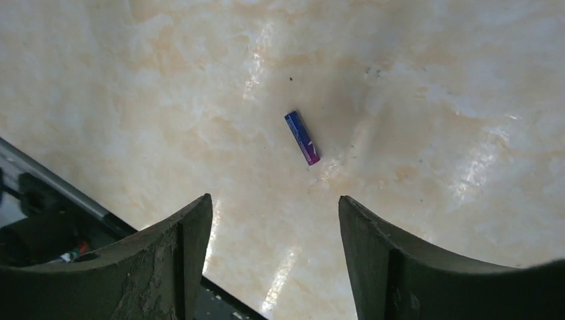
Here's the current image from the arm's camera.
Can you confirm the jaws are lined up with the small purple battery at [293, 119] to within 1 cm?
No
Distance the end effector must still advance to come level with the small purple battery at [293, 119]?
Along where the gripper points, the separation between its tips and the small purple battery at [293, 119] is 87 mm.
